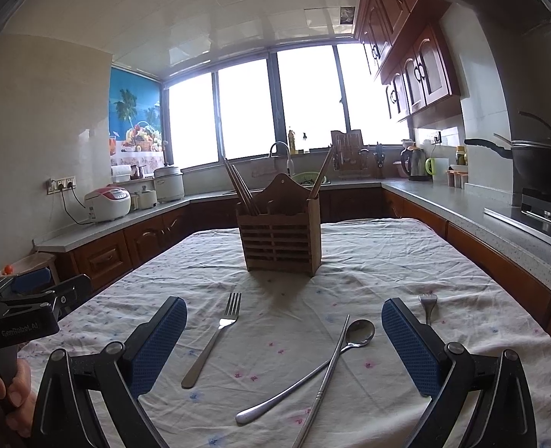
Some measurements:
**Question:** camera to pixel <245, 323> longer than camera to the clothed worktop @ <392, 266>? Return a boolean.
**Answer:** False

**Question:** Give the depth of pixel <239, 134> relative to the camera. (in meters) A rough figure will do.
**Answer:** 2.33 m

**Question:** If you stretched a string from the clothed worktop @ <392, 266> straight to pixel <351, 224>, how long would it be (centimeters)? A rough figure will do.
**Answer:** 31 cm

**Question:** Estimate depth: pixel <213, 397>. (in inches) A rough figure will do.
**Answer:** 7 in

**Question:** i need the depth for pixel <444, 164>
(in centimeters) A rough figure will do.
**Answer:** 111 cm

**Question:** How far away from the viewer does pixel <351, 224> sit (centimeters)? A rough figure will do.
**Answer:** 69 cm

